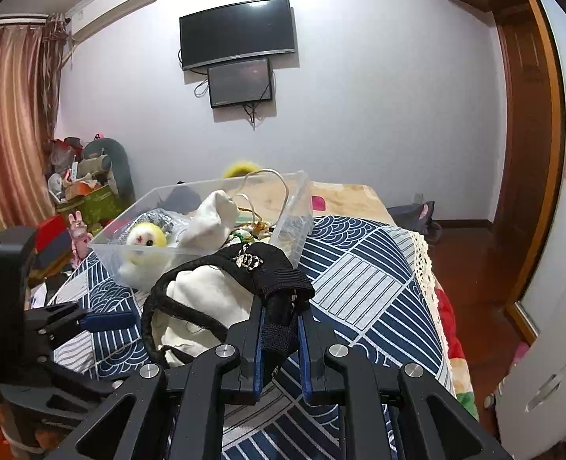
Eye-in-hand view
please estimate depth for pixel (382, 66)
A rough figure will do. Answer in a sentence. -> It's about 1.2 m away.
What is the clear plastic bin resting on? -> It is resting on a table covered with a navy and white patterned cloth.
Which is closer to the camera if you compare the bag located at (221, 299) and pixel (251, 126)? Answer in a sentence. -> The bag located at (221, 299) is in front.
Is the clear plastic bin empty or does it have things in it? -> It has things in it
Please compare pixel (427, 96) and pixel (128, 202) and say which is nearer to the camera. Answer in a sentence. -> Pixel (427, 96) is nearer the lens.
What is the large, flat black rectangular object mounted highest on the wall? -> It is a flat-screen television or monitor.
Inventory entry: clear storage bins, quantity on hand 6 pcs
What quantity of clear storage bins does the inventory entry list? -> 6 pcs
How far away does pixel (251, 155) sit from the point where this was shot? A rough figure will do. Answer in a sentence. -> Its depth is about 1.6 m.
